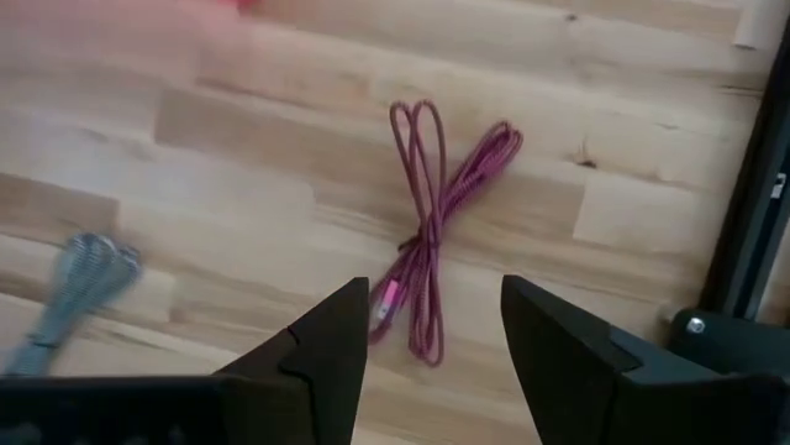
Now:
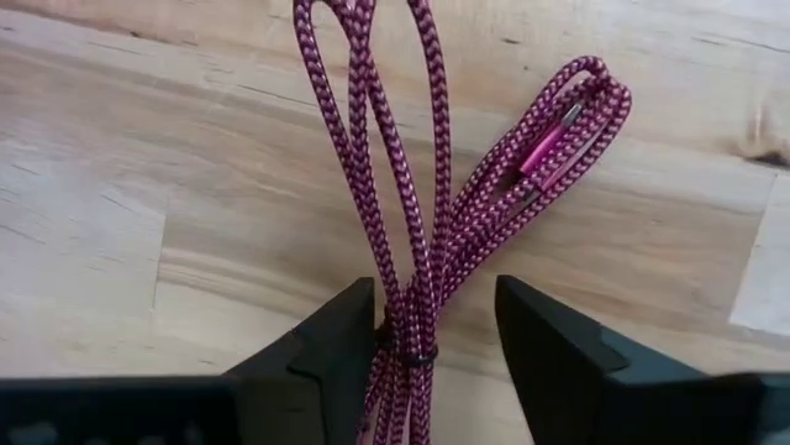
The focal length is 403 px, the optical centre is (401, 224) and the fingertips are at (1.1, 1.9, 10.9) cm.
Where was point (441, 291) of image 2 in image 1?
[442, 219]
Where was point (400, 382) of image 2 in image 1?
[426, 256]
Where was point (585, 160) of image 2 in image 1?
[504, 163]
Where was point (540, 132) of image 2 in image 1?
[484, 153]
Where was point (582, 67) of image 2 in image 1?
[502, 124]
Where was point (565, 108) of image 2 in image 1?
[494, 143]
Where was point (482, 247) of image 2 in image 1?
[460, 201]
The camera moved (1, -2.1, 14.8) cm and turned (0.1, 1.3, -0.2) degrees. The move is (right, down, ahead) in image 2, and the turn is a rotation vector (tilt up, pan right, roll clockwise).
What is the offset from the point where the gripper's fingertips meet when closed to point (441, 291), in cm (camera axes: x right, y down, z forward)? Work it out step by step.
In image 1: (442, 219)
Lens distortion: small
Corrected for the turn = (442, 219) rotated by (-0.1, -1.3, 0.2) degrees = (433, 220)
Disparity in y = 220 - 291 = -71 px
Pixels from centre = 220 - 224 = -4 px
Depth = (focal length · move down - pixels from centre · move ahead) / disparity = (403 · (-2.1) - (-4) · 14.8) / (-71) = (-846.3 - (-59.2)) / (-71) = -787.1 / (-71) = 11.1 cm
Right of the camera = (x - centre x) · depth / focal length = (441 - 401) · 11.1 / 403 = 1.1 cm
Down from the camera = (y - centre y) · depth / focal length = (291 - 224) · 11.1 / 403 = 1.8 cm
Offset = (right, down, depth) - fingertips = (1.1, 1.8, 11.1) - (1.1, 1.9, 10.9) = (0.0, -0.1, 0.2) cm
Would the fingertips close on that exact spot? yes
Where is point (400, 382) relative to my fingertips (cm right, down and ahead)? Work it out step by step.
In image 1: (426, 256)
Lens distortion: small
Corrected for the turn = (426, 256) rotated by (-0.1, -1.3, 0.2) degrees = (417, 257)
Disparity in y = 257 - 382 = -125 px
Pixels from centre = 257 - 224 = 33 px
Depth = (focal length · move down - pixels from centre · move ahead) / disparity = (403 · (-2.1) - 33 · 14.8) / (-125) = (-846.3 - 488.4) / (-125) = -1334.7 / (-125) = 10.7 cm
Right of the camera = (x - centre x) · depth / focal length = (400 - 401) · 10.7 / 403 = 0.0 cm
Down from the camera = (y - centre y) · depth / focal length = (382 - 224) · 10.7 / 403 = 4.2 cm
Offset = (right, down, depth) - fingertips = (0.0, 4.2, 10.7) - (1.1, 1.9, 10.9) = (-1.1, 2.3, -0.2) cm
Would the fingertips close on that exact spot? no
